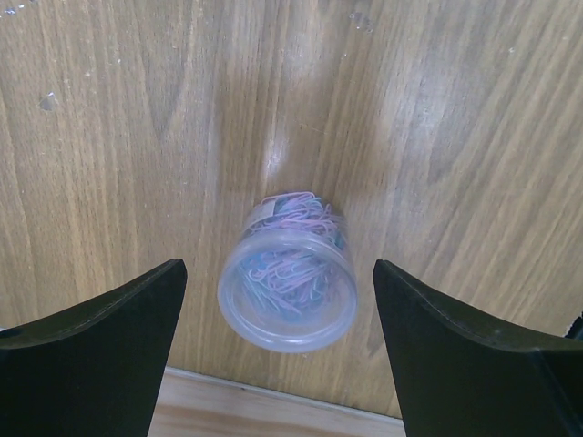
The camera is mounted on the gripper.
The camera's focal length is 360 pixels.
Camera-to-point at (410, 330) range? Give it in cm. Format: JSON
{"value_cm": 10.5}

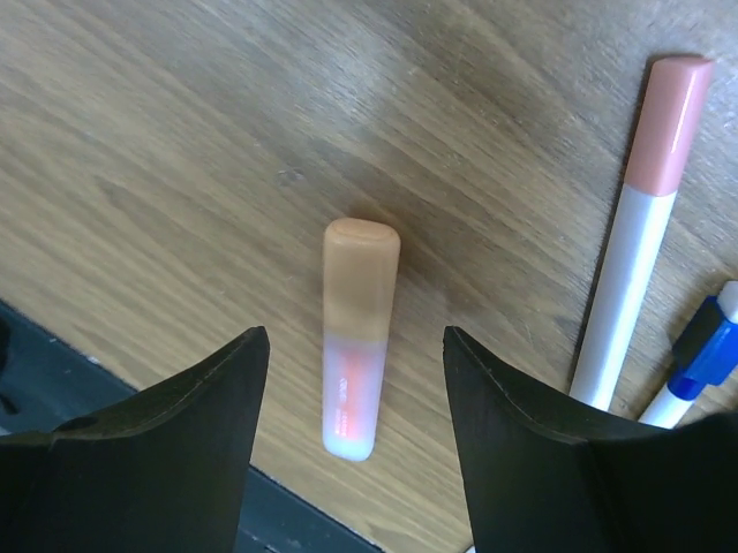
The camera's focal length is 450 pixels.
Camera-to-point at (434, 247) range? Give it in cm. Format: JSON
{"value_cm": 14.9}

